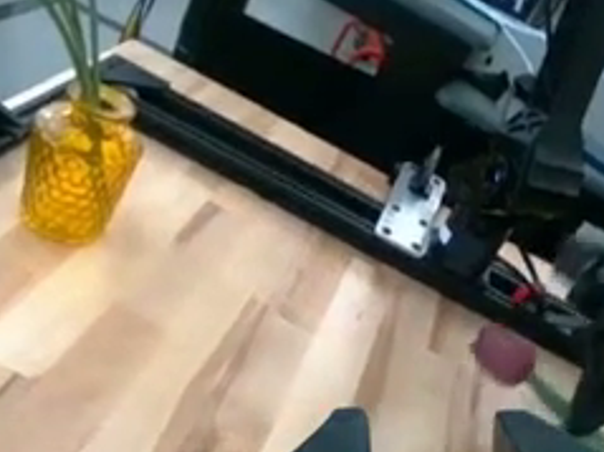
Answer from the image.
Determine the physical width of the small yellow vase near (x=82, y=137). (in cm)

7 centimetres.

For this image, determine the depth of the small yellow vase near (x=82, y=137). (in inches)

22 inches.

